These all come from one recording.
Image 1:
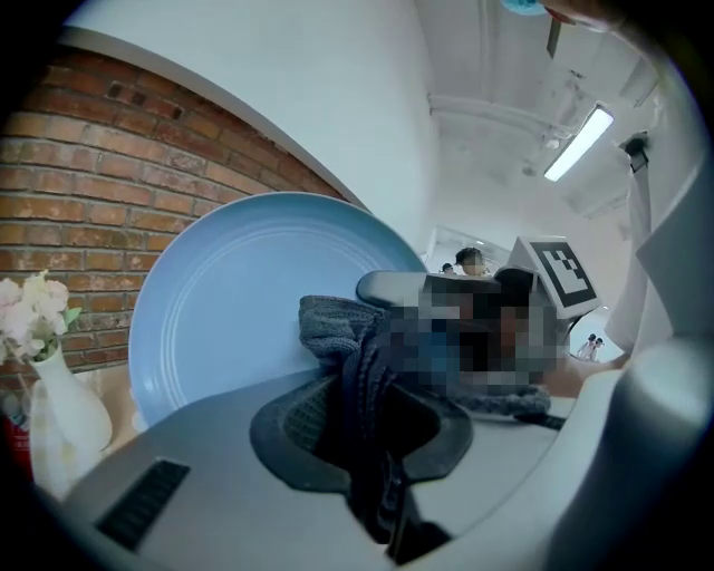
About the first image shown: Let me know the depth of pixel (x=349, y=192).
about 82.6 cm
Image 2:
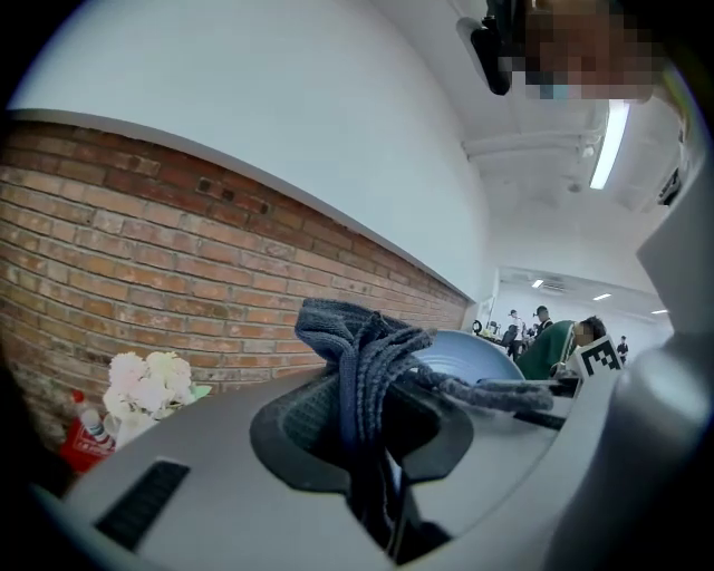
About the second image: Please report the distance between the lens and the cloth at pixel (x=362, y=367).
about 8.9 cm
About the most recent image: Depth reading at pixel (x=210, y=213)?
about 38.4 cm
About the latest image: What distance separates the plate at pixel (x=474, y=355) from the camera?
about 19.9 cm
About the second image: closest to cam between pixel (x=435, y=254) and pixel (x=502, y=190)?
pixel (x=435, y=254)
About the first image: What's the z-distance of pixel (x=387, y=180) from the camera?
about 108.4 cm
